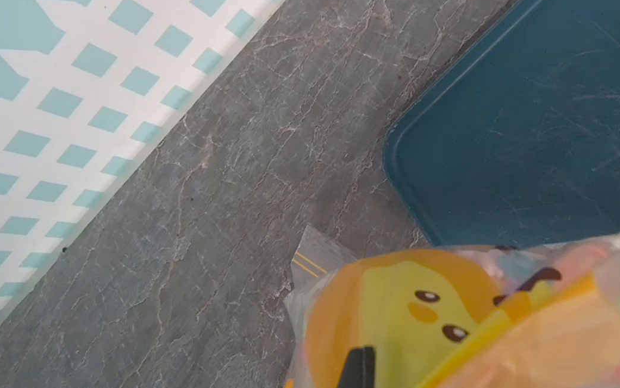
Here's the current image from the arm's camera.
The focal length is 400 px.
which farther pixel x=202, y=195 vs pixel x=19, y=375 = pixel x=19, y=375
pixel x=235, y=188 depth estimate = 17.1in
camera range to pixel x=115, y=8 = 16.3in
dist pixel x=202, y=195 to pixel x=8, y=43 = 8.4in
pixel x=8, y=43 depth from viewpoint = 15.7in
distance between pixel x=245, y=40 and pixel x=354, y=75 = 7.7in
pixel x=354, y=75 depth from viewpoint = 14.7in
